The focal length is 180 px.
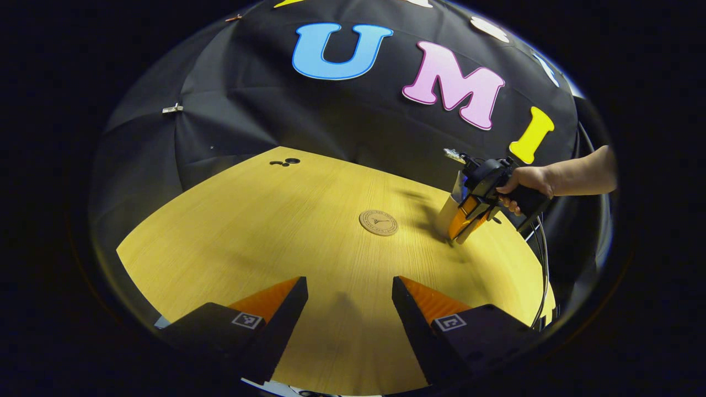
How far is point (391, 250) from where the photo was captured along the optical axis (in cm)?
31.4

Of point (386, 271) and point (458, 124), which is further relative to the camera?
point (458, 124)

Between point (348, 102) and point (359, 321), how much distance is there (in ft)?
2.060

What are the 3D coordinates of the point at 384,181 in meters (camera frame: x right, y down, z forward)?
(0.108, -0.082, 0.588)

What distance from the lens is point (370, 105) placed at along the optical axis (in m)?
0.492

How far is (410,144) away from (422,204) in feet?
0.813

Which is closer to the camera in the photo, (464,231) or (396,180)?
(464,231)

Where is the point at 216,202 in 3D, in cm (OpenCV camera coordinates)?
(-29.6, -0.2, 30.3)

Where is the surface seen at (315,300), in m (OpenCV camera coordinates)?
(-0.049, 0.145, 0.195)

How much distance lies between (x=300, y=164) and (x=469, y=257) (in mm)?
573

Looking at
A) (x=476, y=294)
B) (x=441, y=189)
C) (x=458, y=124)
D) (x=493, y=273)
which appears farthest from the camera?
(x=441, y=189)

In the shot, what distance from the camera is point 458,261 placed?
31.0 cm

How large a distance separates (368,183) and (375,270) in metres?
0.342

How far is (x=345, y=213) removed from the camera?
386 millimetres

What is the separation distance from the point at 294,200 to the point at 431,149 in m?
0.503

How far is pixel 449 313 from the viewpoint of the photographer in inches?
3.04

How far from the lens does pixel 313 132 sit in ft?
1.910

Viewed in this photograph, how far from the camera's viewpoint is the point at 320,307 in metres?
0.188

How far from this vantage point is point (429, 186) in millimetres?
669

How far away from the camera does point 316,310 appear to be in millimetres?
182

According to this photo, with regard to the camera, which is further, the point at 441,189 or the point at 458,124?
the point at 441,189

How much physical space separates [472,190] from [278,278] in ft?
1.167

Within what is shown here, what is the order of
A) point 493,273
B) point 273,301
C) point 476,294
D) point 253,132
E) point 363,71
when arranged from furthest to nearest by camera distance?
point 253,132 > point 363,71 > point 493,273 > point 476,294 > point 273,301
